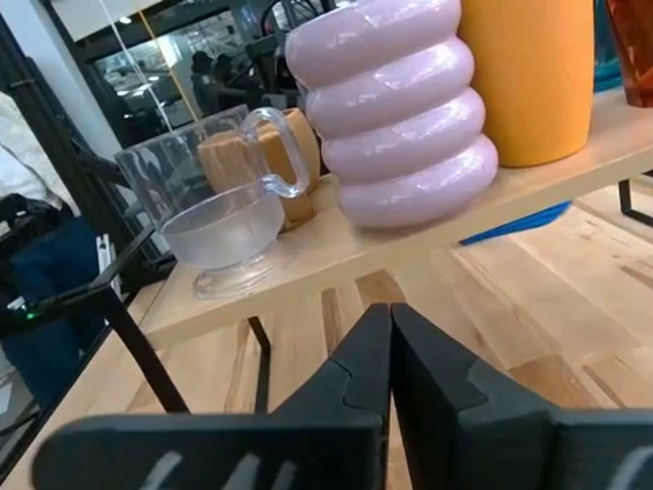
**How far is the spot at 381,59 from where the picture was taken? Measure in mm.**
I'd estimate 185 millimetres.

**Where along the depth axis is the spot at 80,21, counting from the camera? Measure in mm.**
About 3312 millimetres from the camera.

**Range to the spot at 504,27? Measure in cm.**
Looks like 20.5 centimetres.

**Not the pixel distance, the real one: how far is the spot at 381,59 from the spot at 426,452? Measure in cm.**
Roughly 16.0 centimetres in a straight line.

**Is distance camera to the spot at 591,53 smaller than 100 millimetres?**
No

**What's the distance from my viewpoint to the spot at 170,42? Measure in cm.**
Its depth is about 338.6 centimetres.

